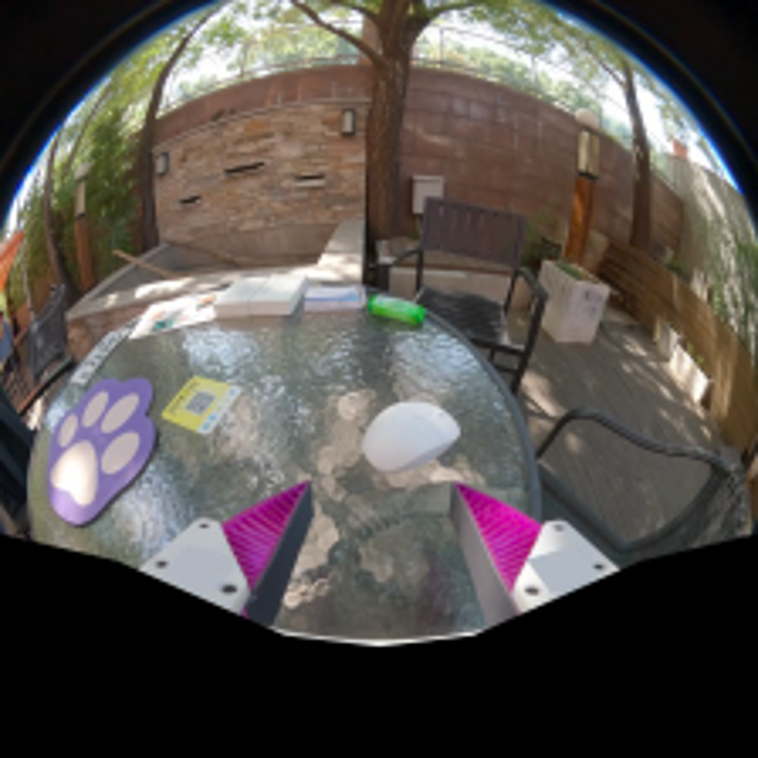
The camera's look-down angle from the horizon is 40°.
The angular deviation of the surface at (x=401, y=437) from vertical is 52°.
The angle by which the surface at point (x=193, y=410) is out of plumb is 90°.
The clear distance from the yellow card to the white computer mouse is 17 cm.
